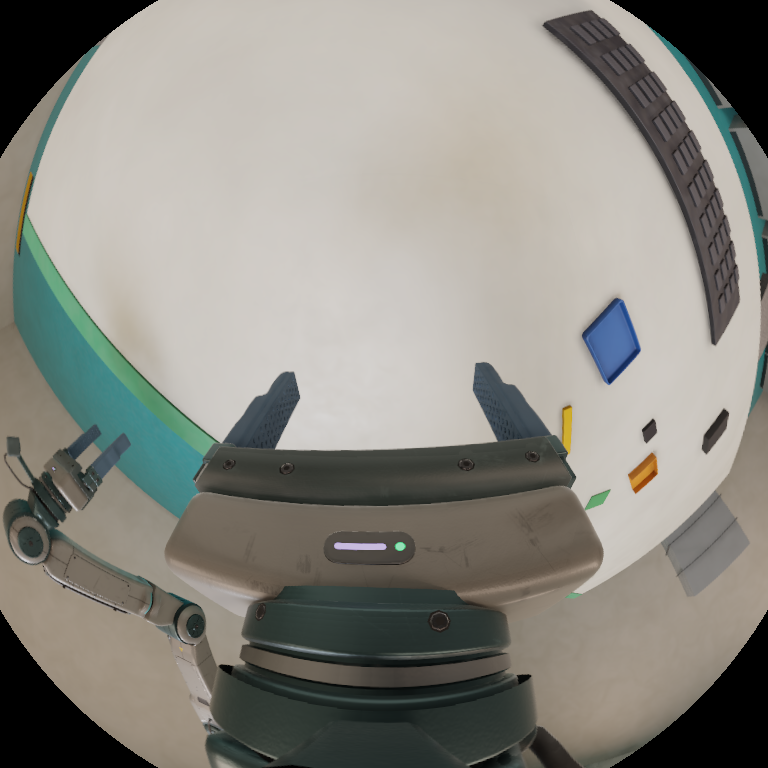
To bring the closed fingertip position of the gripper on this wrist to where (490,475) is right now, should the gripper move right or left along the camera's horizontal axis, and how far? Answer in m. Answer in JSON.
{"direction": "right", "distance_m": 0.028}

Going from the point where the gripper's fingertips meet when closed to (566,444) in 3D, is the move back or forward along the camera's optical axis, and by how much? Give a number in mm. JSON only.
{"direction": "forward", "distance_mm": 179}

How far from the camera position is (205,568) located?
4.1 cm

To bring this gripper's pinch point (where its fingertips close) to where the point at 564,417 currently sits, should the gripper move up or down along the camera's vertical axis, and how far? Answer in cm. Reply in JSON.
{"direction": "down", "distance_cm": 5.0}

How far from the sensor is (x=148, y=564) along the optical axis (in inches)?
57.45

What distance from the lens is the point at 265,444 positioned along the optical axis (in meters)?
0.117

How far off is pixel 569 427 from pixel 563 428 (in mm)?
10

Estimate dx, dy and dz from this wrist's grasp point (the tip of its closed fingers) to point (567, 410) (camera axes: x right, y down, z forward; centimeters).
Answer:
(25.6, 3.9, 15.0)

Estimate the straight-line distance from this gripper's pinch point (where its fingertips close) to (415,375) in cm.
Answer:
14.7

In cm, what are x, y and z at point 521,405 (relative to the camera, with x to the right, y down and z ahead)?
(6.3, 1.0, 11.2)

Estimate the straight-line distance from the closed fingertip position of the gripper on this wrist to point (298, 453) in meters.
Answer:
0.094

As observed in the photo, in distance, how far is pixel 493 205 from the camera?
0.697ft

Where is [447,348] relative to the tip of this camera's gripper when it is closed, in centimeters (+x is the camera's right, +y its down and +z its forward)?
(7.0, -3.7, 12.5)

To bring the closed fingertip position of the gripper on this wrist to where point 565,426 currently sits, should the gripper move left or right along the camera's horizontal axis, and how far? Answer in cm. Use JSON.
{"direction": "right", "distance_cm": 26.4}

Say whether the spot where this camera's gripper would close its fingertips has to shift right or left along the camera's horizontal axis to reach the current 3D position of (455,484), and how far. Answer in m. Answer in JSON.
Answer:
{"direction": "right", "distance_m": 0.018}

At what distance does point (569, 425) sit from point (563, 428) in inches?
0.41

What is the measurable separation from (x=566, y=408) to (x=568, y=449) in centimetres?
8.6

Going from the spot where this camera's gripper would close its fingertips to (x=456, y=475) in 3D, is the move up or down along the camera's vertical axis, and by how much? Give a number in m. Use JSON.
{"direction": "down", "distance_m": 0.026}

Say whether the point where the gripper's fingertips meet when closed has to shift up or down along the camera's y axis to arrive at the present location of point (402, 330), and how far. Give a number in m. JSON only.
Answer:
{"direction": "up", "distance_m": 0.055}

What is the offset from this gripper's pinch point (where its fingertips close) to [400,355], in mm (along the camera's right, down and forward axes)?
(18, -29, 131)
